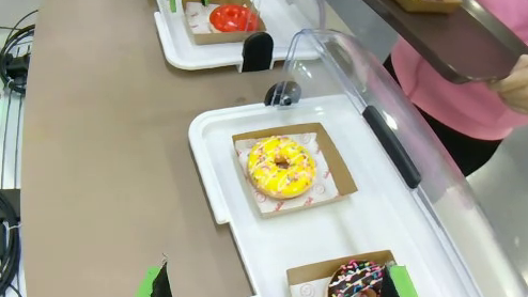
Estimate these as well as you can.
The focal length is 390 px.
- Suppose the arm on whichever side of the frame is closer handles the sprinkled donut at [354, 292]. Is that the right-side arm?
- Yes
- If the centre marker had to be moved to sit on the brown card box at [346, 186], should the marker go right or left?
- Right
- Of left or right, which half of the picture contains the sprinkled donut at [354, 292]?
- Right
